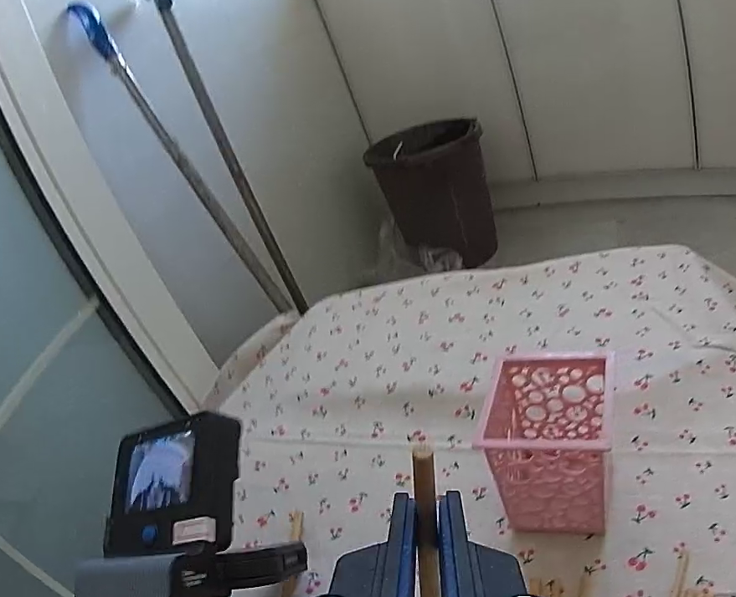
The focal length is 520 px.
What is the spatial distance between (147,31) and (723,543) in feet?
3.078

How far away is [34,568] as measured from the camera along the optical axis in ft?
1.197

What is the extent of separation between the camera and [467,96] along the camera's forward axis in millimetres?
1159

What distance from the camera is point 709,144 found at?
986mm

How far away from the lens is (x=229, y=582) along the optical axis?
8.89 inches

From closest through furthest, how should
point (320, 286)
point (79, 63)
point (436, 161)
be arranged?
point (79, 63) → point (436, 161) → point (320, 286)

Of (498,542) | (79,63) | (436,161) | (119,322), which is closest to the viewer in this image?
(498,542)

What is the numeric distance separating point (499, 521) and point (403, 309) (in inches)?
12.04

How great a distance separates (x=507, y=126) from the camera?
1.171 metres

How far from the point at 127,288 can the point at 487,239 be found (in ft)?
2.677

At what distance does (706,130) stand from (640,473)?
3.356 ft

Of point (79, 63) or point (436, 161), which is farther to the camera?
point (436, 161)

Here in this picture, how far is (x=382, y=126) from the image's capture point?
1.288 m

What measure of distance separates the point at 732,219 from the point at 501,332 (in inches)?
34.61

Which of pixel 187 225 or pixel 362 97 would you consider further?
pixel 362 97

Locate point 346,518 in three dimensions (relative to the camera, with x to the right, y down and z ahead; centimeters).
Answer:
(-2.0, 17.4, 38.6)

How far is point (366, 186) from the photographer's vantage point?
1.286 metres

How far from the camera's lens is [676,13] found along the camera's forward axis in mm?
844

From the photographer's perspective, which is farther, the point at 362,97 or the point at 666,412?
the point at 362,97

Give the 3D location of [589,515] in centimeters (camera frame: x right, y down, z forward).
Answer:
(14.0, 13.6, 28.5)

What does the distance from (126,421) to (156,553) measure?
1.115ft

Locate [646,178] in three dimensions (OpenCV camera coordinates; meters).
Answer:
(0.665, -0.319, 1.112)

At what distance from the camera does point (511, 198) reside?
128.9 cm
